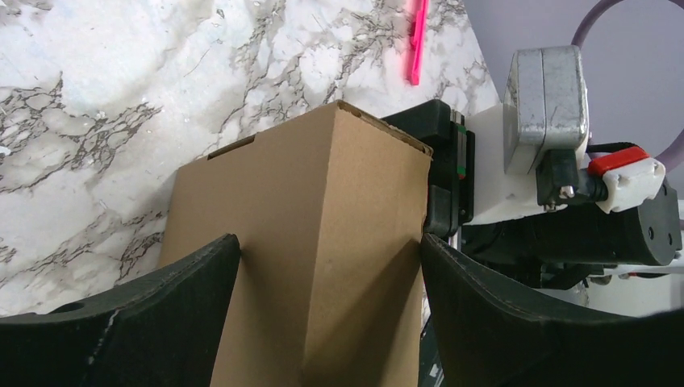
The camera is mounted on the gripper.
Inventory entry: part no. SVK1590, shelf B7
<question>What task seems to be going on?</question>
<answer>Grasping or handling a cardboard box</answer>
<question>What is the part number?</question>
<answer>The part number is SVK1590.</answer>
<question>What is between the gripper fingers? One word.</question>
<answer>Box</answer>
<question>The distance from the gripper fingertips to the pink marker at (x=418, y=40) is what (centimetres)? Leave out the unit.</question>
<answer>42</answer>
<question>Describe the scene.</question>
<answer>A wrist camera looks down at a brown cardboard box between two dark gripper fingers, above a white marble-patterned surface with grey veins. A bright pink pen-like object lies near the top edge. On the right is part of some robotic equipment in black, white and grey, with a red and white connector.</answer>
